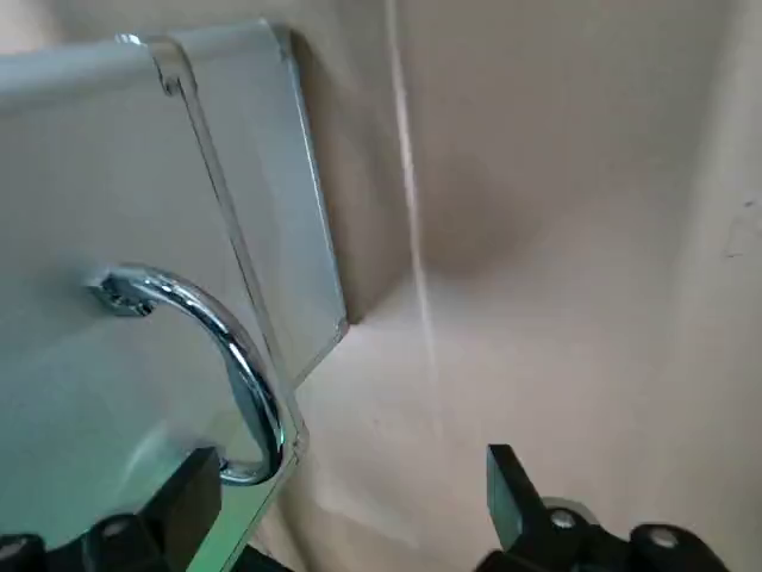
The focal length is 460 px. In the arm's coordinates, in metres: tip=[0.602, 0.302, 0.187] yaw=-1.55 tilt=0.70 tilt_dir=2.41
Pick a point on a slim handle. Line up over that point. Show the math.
Slim handle: at (131, 288)
Spot straight below the gripper: (517, 229)
Gap right in the image: about -0.123 m
Gap up in the image: about 0.019 m, after correcting for the viewing angle (in raw pixels, the point is below the landing spot)
Image right, in the arm's axes = (cos(yaw), sin(yaw)) = (cos(-1.55), sin(-1.55)) = (0.021, -1.000)
Image up, in the arm's axes = (-sin(yaw), cos(yaw)) = (1.000, 0.021)
Move = gap right * image right + gap up * image up = -0.123 * (0.021, -1.000) + 0.019 * (1.000, 0.021) = (0.016, 0.123) m
Goal = tip + move = (0.602, 0.302) + (0.016, 0.123) = (0.618, 0.425) m
Length of the move = sqrt(0.016^2 + 0.123^2) = 0.124 m
Lined up already (within 0.02 m)? 0.124 >= 0.02, so no
